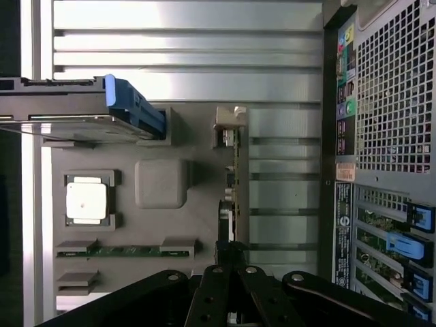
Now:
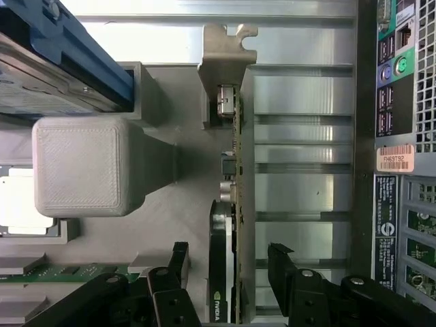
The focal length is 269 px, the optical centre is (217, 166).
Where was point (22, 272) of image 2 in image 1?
[85, 250]
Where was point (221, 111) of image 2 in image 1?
[225, 143]
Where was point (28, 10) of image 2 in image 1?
[132, 107]
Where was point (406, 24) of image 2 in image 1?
[351, 80]
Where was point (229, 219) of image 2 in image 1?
[231, 212]
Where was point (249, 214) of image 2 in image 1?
[244, 211]
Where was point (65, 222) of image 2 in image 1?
[113, 215]
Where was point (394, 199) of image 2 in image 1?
[349, 200]
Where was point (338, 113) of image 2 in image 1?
[311, 136]
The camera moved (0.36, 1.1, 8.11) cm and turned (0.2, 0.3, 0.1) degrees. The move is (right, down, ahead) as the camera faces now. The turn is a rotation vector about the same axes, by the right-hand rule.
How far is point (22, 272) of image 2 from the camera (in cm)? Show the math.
Same point in image 1: (85, 250)
Lens distortion: small
With the camera's turn undone = (85, 250) rotated by (-0.2, -0.3, -0.1) degrees = (83, 251)
Shift in x = 83 − 22 = 61 px
Pixels from centre = 83 − 217 = -134 px
Depth = (focal length × move right − pixels from centre × move ahead) ÷ shift = (269 × 0.36 − (-134) × 8.11) ÷ 61 = (96.84 − (-1086.74)) ÷ 61 = 1183.58 ÷ 61 = 19.4 cm
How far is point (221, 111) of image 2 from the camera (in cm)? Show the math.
Same point in image 1: (225, 143)
Lens distortion: small
With the camera's turn undone = (225, 143) rotated by (-0.2, -0.3, -0.1) degrees = (224, 144)
Shift in y = 144 − 111 = 33 px
Pixels from centre = 144 − 166 = -22 px
Depth = (focal length × move down − pixels from centre × move ahead) ÷ shift = (269 × 1.1 − (-22) × 8.11) ÷ 33 = (295.9 − (-178.42)) ÷ 33 = 474.32 ÷ 33 = 14.4 cm
